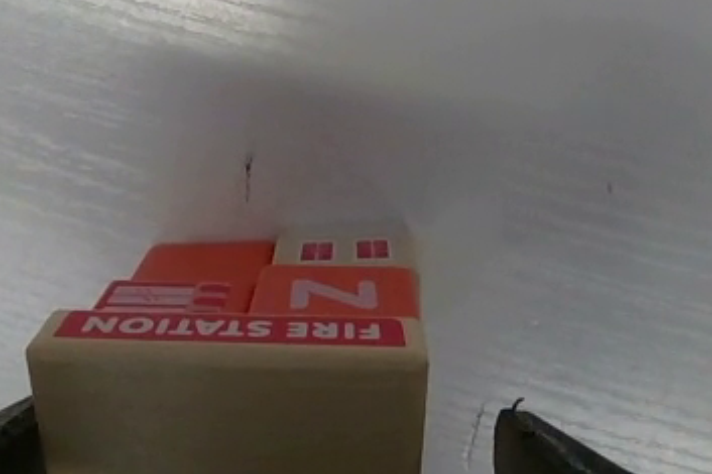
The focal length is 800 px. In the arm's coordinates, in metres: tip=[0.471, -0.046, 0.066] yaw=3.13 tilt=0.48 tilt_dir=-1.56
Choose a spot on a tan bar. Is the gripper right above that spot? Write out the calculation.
Tan bar: at (230, 426)
Spot straight below the gripper: (274, 420)
Gap right in the picture ≈ -0.005 m
Gap up in the picture ≈ 0.014 m
Picture right, in the arm's axes = (cos(yaw), sin(yaw)) = (cos(3.13), sin(3.13)) = (-1.000, 0.012)
Picture up, in the arm's axes = (-sin(yaw), cos(yaw)) = (-0.012, -1.000)
Move = gap right · picture right + gap up · picture up = -0.005 · (-1.000, 0.012) + 0.014 · (-0.012, -1.000) = (0.005, -0.014) m
Target = tip + move = (0.471, -0.046) + (0.005, -0.014) = (0.476, -0.060) m
Distance to move = √(0.005² + (-0.014)²) = 0.015 m
Lined up (within 0.02 m)? 0.015 < 0.02, so yes
